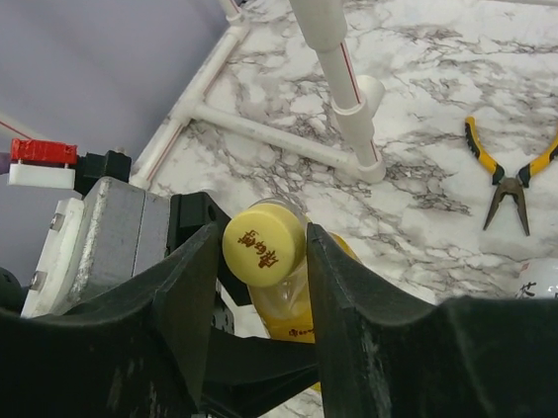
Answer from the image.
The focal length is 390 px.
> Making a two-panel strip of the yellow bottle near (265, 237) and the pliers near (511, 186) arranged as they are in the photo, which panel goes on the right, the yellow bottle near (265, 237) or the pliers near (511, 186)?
the pliers
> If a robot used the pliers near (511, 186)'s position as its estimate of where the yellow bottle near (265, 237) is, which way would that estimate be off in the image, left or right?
right
